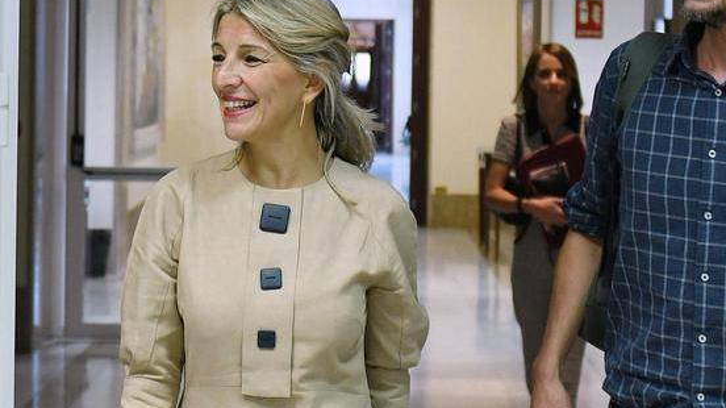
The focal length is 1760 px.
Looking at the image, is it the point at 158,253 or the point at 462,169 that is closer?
the point at 158,253

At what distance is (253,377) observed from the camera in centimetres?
234

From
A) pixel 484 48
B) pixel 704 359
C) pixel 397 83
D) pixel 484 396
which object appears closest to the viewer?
pixel 704 359

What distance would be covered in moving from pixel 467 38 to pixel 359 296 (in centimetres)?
1549

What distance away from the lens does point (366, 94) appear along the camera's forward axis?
2730 cm

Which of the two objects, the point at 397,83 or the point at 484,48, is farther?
the point at 397,83

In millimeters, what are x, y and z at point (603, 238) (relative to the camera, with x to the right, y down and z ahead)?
(351, 51, 2558)

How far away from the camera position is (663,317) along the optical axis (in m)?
2.33

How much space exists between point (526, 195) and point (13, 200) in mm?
3777

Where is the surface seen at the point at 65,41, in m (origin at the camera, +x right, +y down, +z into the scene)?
(-1.58, -0.86, 9.40)

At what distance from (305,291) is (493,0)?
15.6 m

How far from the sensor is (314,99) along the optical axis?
97.9 inches

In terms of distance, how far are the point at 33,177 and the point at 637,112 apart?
7.13m

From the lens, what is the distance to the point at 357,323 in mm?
2424

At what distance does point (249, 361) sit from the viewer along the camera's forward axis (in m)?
2.35

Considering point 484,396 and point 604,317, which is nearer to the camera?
point 604,317

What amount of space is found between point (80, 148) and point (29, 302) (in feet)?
2.85

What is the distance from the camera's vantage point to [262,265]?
2.39 meters

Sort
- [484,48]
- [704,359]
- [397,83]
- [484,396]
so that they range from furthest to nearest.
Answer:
[397,83]
[484,48]
[484,396]
[704,359]

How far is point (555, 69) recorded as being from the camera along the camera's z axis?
6.00 metres

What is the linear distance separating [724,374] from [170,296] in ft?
2.47

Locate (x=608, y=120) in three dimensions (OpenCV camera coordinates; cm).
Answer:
(35, -12, 248)

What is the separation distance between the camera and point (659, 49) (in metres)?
2.45
